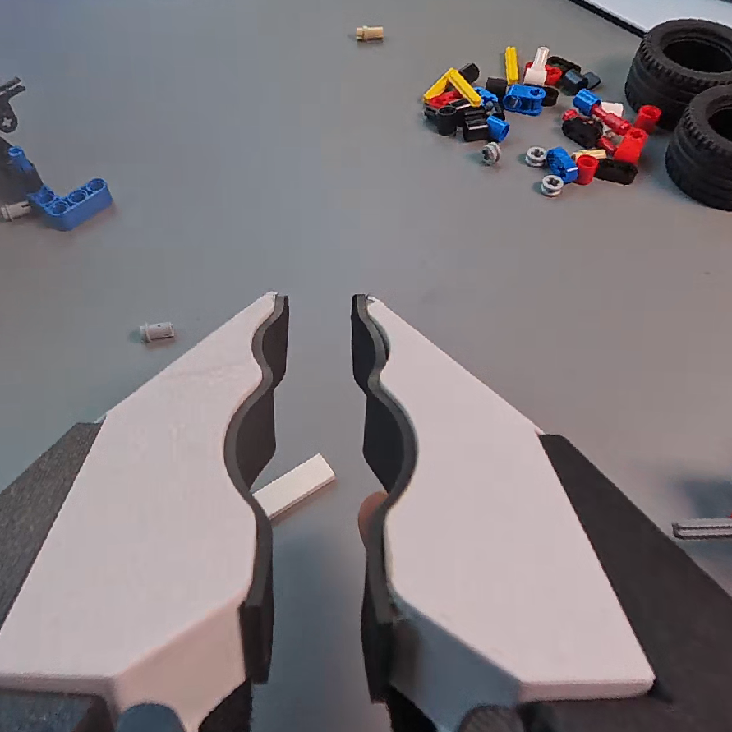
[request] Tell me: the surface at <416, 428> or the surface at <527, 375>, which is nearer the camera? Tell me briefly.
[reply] It's the surface at <416, 428>.
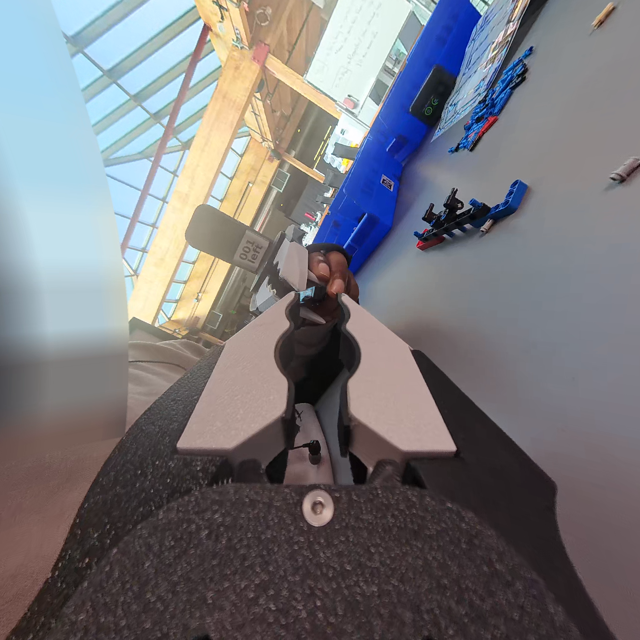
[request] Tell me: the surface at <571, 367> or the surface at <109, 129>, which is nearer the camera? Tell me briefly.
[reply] It's the surface at <571, 367>.
